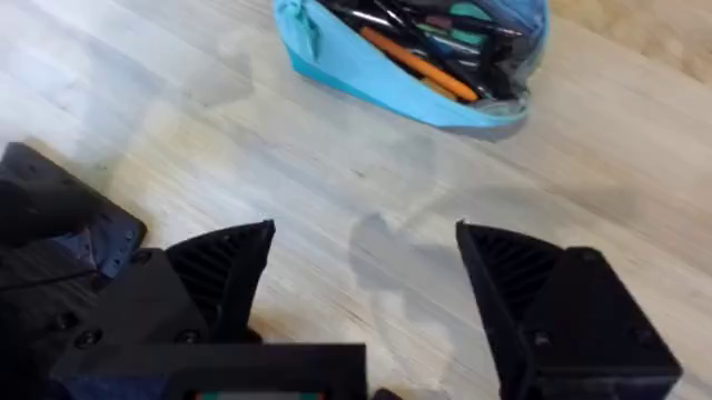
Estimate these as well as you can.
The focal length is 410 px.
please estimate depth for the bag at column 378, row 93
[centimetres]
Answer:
36.2 cm
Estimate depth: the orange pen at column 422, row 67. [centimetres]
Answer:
34.6 cm
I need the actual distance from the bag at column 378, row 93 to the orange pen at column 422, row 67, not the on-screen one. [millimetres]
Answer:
44 mm
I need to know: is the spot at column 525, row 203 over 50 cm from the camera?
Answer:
no
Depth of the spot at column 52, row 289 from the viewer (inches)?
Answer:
18.3 in
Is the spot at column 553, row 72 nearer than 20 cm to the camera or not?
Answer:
no
